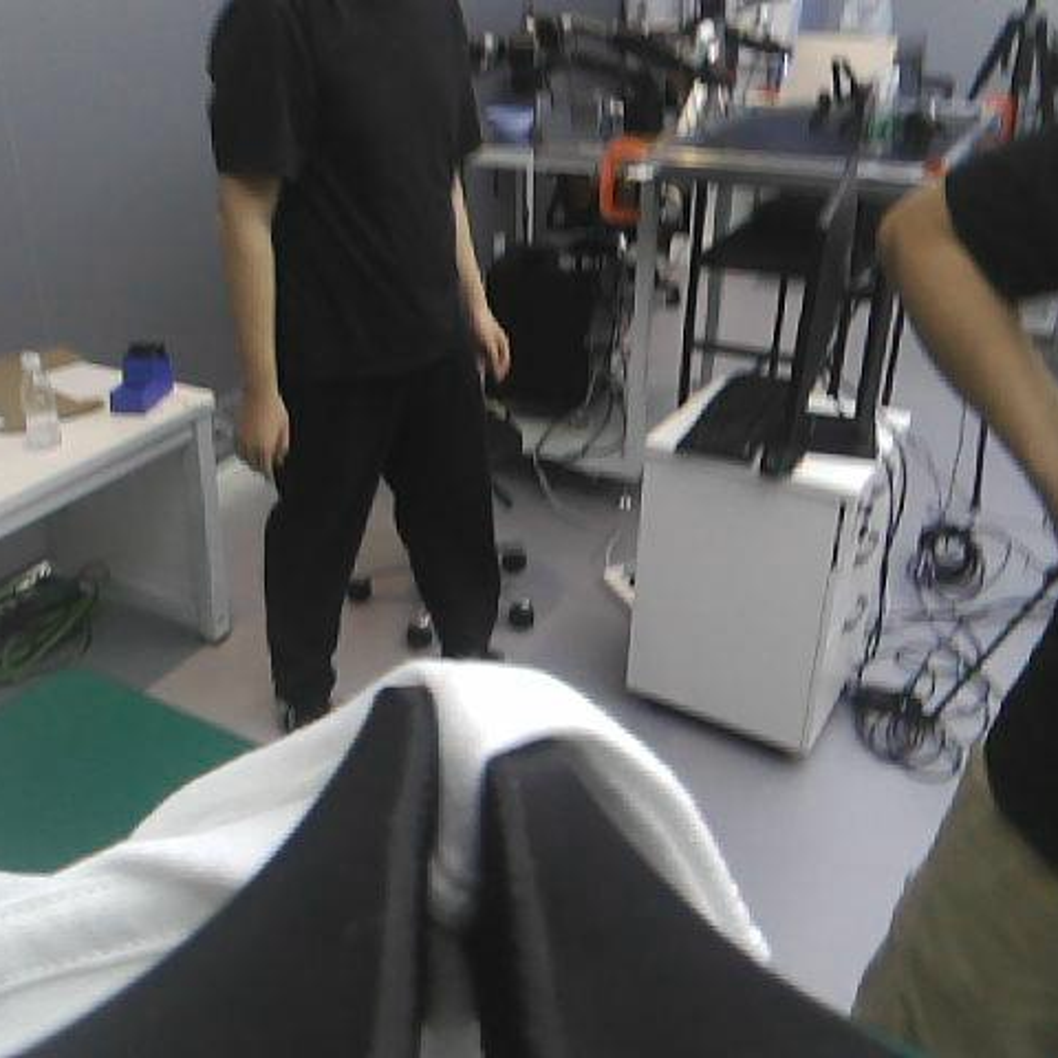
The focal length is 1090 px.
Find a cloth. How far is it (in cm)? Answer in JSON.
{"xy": [408, 428], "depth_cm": 202.0}
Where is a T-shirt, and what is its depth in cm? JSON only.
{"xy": [1050, 210], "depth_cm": 75.2}
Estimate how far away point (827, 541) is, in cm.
209.9
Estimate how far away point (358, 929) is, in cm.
7.3
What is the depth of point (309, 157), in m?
1.640
